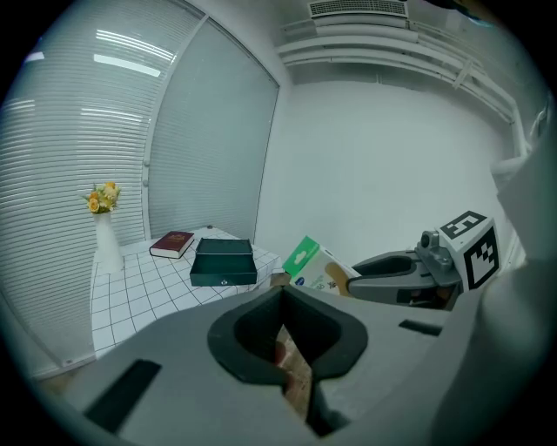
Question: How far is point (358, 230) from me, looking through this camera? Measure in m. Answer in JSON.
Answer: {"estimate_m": 1.041}

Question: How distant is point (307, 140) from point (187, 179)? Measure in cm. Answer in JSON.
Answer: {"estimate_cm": 109.5}

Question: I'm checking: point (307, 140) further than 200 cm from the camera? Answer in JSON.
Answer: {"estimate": false}

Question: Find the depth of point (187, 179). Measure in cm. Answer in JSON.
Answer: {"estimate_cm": 74.6}

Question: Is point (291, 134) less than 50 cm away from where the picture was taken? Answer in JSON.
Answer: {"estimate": false}

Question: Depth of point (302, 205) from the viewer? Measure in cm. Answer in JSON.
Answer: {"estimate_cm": 125.9}

